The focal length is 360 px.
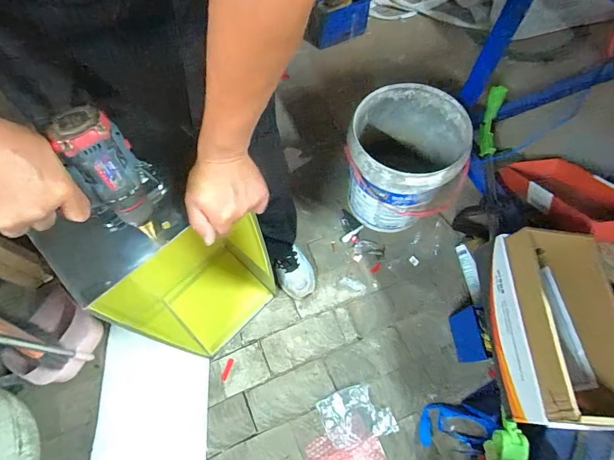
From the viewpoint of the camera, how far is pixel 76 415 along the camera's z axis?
0.973 meters

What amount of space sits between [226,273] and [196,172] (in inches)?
28.30

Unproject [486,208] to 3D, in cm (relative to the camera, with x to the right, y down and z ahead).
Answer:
(52.9, -6.5, 108.6)

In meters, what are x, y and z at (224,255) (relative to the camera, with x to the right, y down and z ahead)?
(-0.271, 0.085, 1.162)

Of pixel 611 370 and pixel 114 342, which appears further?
pixel 114 342

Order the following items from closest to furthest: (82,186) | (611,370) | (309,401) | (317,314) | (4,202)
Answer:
1. (4,202)
2. (82,186)
3. (611,370)
4. (309,401)
5. (317,314)

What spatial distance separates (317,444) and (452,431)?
1.178 ft

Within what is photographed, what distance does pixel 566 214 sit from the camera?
102.3 centimetres

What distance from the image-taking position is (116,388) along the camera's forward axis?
103.2 centimetres

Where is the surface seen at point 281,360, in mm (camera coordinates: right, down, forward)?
(-77, 378, 1038)

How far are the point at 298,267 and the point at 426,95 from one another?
617 millimetres

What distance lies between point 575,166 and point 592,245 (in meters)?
0.575

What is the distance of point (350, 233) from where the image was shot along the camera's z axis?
3.995 ft

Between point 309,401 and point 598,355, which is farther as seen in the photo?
point 309,401

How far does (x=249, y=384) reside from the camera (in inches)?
39.85

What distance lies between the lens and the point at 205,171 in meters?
0.459

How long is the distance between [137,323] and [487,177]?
1.145 meters

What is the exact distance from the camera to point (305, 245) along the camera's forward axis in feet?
3.938

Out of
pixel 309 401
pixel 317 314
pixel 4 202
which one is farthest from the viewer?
pixel 317 314

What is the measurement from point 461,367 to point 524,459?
26.9cm

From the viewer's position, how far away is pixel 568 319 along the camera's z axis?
86.1 cm

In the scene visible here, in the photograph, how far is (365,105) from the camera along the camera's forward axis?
1.025 m

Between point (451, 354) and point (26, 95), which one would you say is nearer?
point (26, 95)
